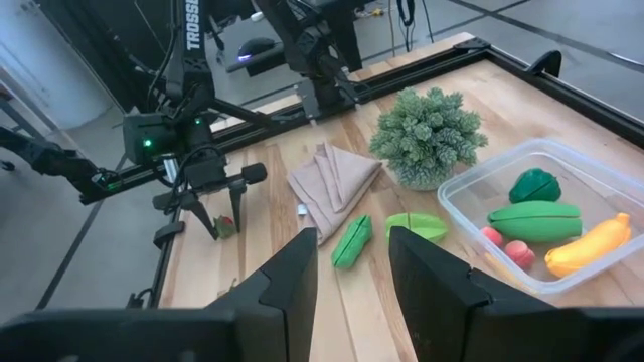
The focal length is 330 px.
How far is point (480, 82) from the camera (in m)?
0.67
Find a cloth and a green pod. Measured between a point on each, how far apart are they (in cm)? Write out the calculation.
Cloth: at (332, 180), depth ≈ 55.0 cm
Green pod: at (533, 221), depth ≈ 36.4 cm
Difference in the image plane ≈ 22.6 cm
Depth difference = 55.0 - 36.4 = 18.6 cm
Straight-line distance = √(difference in the image plane² + depth difference²) = √(22.6² + 18.6²) = 29.3 cm
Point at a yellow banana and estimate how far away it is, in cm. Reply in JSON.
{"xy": [574, 255], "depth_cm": 32.8}
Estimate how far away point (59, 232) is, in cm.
233.4
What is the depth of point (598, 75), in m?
1.93
